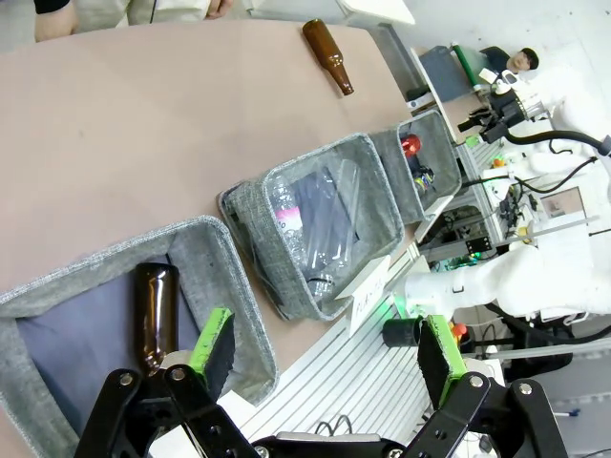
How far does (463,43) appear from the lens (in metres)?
2.696

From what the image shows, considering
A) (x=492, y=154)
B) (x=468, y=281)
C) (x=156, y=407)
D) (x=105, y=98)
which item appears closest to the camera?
(x=156, y=407)

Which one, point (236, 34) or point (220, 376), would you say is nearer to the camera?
point (220, 376)

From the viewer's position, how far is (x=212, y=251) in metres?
0.386

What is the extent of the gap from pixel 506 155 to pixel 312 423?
7.651 ft

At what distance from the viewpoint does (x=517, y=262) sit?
29.60 inches

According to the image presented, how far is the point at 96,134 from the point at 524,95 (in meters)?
0.834

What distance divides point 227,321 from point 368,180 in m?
0.548

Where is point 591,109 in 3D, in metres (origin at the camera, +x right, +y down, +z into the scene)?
(0.630, -0.275, 0.537)

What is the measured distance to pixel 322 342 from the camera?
29.47 inches

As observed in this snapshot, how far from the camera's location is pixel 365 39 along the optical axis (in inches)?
35.56

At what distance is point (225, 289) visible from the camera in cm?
39.9

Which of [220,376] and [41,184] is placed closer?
[220,376]

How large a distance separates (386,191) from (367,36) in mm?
596

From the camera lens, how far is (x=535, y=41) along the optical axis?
222.5 cm

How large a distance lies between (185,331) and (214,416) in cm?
36.7

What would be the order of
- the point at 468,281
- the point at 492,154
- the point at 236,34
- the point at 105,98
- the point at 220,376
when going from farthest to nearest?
the point at 492,154
the point at 468,281
the point at 236,34
the point at 105,98
the point at 220,376

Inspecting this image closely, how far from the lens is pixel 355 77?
810 mm

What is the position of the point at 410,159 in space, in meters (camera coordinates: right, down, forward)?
(0.278, -0.198, 0.879)

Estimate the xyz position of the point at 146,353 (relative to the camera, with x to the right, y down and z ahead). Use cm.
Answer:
(-18.8, 14.2, 36.5)

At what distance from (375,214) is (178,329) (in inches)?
16.44

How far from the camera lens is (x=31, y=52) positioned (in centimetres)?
32.3

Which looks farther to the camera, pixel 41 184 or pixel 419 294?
pixel 419 294
